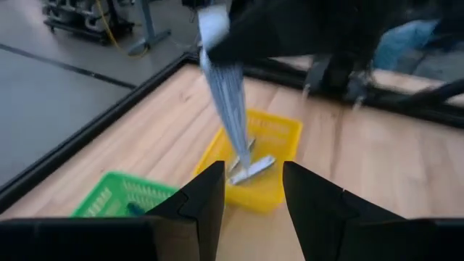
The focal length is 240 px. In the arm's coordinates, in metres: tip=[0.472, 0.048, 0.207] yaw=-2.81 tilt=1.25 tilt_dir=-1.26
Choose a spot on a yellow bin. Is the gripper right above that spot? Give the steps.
Yellow bin: pixel (258, 161)
Spot straight below the gripper: below the image
Offset right in the image: about 0.038 m
Offset up in the image: about 0.184 m
Image right, in the arm's axes = (cos(yaw), sin(yaw)) = (cos(-2.81), sin(-2.81)) = (-0.946, -0.326)
Image up, in the arm's axes = (-sin(yaw), cos(yaw)) = (0.326, -0.946)
Move = offset right * image right + offset up * image up = 0.038 * (-0.946, -0.326) + 0.184 * (0.326, -0.946) = (0.024, -0.186) m
Target = tip + move = (0.472, 0.048) + (0.024, -0.186) = (0.496, -0.138) m
Length of the move = sqrt(0.024^2 + (-0.186)^2) = 0.188 m
Lined up (within 0.02 m)? 0.188 >= 0.02, so no
